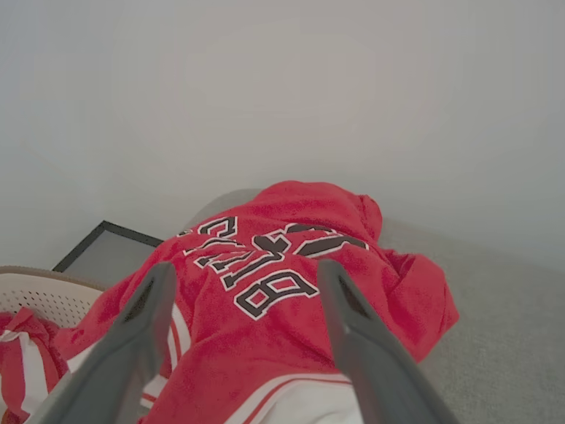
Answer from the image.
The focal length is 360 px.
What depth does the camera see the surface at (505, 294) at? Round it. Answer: 13 in
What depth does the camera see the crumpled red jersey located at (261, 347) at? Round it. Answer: 10 in
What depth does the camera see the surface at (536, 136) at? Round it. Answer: 17 in
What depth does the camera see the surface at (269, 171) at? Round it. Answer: 22 in
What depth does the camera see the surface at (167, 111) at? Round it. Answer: 21 in
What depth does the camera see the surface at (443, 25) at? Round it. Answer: 15 in
